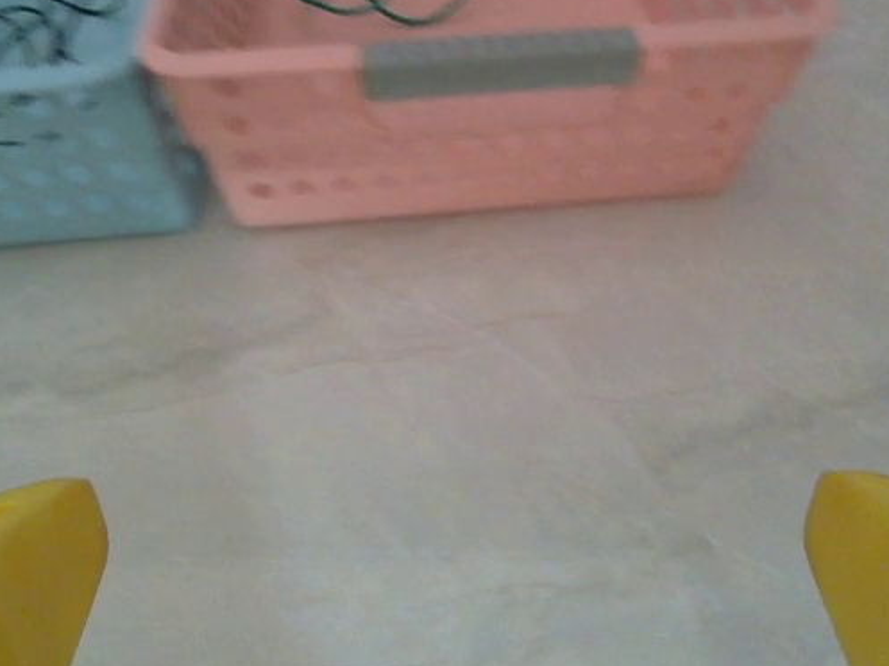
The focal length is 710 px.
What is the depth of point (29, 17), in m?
0.36
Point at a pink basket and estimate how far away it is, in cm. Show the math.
Location: (541, 79)
Edges: (149, 20), (832, 20)
Size in the image = 832 − 149 = 683 px
Physical size ≈ 20.4 cm
Distance from the camera = focal length × physical size ÷ size in the image = 710 × 20.4 ÷ 683 = 21.2 cm
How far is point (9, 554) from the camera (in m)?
0.08
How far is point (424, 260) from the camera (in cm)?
25.8
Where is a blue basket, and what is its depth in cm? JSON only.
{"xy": [11, 154], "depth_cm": 22.4}
